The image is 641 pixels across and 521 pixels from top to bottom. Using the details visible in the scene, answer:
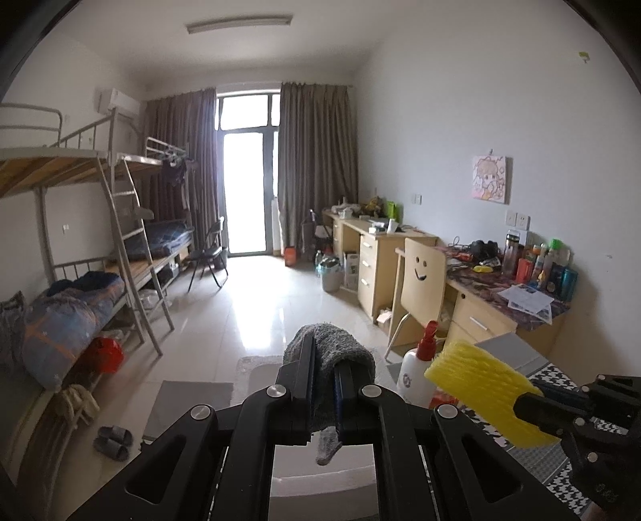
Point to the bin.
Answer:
[324, 492]

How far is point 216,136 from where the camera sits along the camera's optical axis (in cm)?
291.6

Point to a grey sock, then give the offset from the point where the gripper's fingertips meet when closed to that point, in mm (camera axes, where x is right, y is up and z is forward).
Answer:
(332, 350), offset (4, 6, -34)

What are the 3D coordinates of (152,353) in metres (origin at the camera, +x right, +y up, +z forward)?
(-1.285, -0.558, 1.480)

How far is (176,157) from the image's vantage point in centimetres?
219.2

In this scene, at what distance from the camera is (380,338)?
1.844m

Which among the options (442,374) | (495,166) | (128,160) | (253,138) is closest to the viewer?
(442,374)

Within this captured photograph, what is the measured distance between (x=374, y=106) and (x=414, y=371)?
328.0 centimetres

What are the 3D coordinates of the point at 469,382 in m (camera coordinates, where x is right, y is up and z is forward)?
(0.092, -0.065, 0.125)

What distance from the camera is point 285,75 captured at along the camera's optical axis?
2699 millimetres

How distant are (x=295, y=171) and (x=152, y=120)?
8.194ft

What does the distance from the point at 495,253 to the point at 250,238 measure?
3316 millimetres

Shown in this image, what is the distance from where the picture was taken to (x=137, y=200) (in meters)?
1.393

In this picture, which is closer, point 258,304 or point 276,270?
point 258,304

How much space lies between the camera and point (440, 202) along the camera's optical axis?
1.747 m

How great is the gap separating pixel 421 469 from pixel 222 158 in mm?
3862

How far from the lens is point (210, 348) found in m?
1.648

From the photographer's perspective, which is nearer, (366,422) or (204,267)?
(366,422)

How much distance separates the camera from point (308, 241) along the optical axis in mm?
3229

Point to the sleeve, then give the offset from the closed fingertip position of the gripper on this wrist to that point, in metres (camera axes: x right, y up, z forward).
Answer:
[480,384], offset (0.098, -0.030, -0.011)
